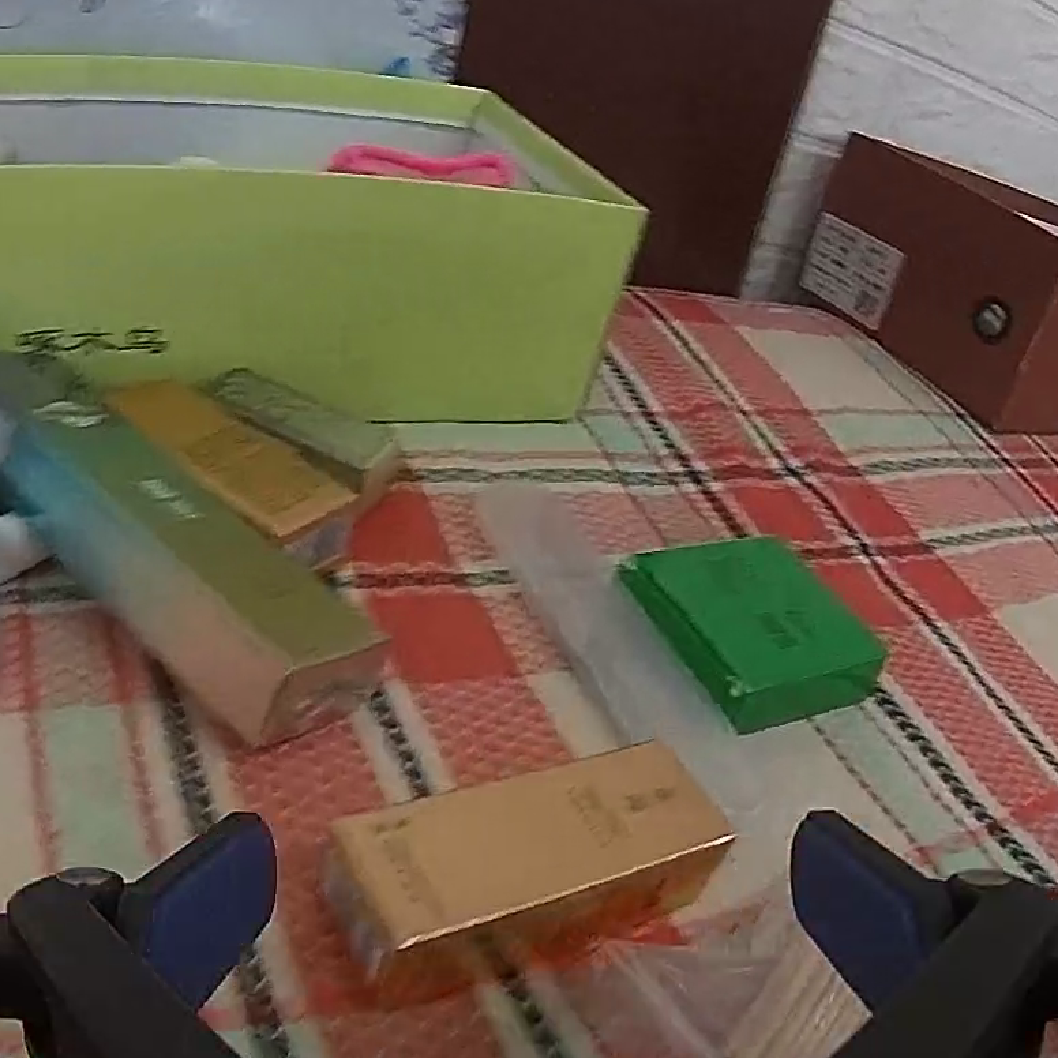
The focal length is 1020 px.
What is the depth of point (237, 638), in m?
0.209
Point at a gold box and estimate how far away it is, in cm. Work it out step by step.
Position in the image: (526, 871)
Opposite edges: (509, 778), (552, 943)
Size in the image = sqrt((552 - 509)**2 + (943 - 778)**2) = 171 px
Real size ~ 3.4 cm
Distance from the camera = focal length * real size / size in the image = 1020 * 3.4 / 171 = 20.3 cm
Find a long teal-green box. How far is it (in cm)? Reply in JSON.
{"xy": [162, 543], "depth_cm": 21.8}
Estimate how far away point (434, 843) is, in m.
0.184
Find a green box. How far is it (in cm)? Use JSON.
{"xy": [749, 633], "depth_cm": 27.5}
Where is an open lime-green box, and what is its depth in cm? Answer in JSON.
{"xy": [220, 296], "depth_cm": 28.9}
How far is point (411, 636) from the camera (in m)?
0.265
